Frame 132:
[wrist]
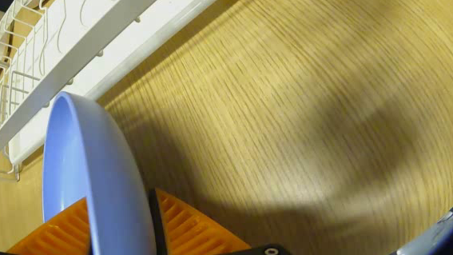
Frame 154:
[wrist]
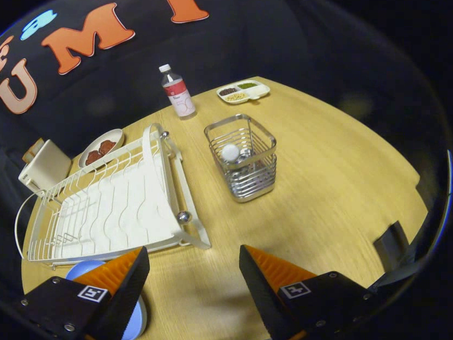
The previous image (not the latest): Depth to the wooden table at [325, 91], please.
Its depth is about 4.9 inches.

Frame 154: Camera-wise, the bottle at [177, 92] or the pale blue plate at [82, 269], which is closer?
The pale blue plate is the nearer one.

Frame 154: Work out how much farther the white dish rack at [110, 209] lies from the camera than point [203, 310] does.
I'd say 6.1 inches.

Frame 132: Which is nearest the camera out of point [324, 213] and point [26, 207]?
Point [324, 213], I think.

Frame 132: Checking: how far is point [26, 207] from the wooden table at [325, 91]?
Estimated: 12.7 inches.

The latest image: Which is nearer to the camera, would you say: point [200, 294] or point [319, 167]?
Point [200, 294] is closer to the camera.

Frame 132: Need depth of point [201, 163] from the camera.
The depth is 5.8 inches.

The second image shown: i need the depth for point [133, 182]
That's 13.0 inches.

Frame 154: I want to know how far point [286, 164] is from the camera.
Roughly 10.6 inches from the viewpoint.

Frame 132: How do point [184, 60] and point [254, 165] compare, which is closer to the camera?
I'd say point [254, 165].

